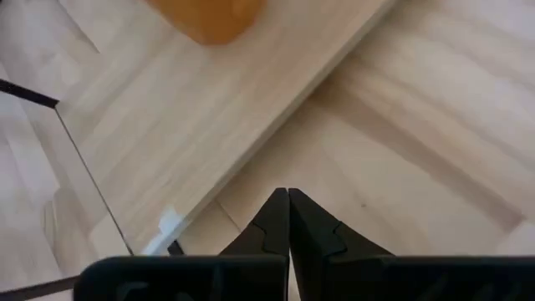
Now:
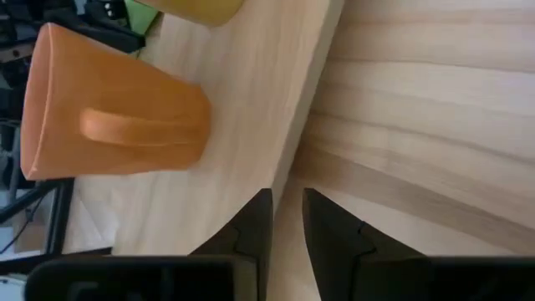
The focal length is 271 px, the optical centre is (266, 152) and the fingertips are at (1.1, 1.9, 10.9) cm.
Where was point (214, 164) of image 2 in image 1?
[238, 61]
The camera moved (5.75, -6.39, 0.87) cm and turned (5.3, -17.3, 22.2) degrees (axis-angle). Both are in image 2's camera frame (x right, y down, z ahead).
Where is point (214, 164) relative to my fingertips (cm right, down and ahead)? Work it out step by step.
In image 1: (238, 61)
Lens distortion: small
Without the rotation = (238, 61) rotated by (-5.3, 17.3, -22.2) degrees = (291, 89)
Parallax in x = 291 - 214 = 77 px
Pixels from centre = 291 - 266 = 25 px
Depth = (focal length * move right - pixels from centre * move ahead) / parallax = (271 * 5.75 - 25 * 0.87) / 77 = (1558.25 - 21.75) / 77 = 1536.5 / 77 = 20.0 cm
Right of the camera = (x - centre x) * depth / focal length = (214 - 266) * 20.0 / 271 = -3.8 cm
Down from the camera = (y - centre y) * depth / focal length = (164 - 152) * 20.0 / 271 = 0.9 cm
Offset = (right, down, depth) - fingertips = (-3.8, 0.9, 20.0) - (1.1, 1.9, 10.9) = (-4.9, -1.0, 9.1) cm
Between the fingers? no
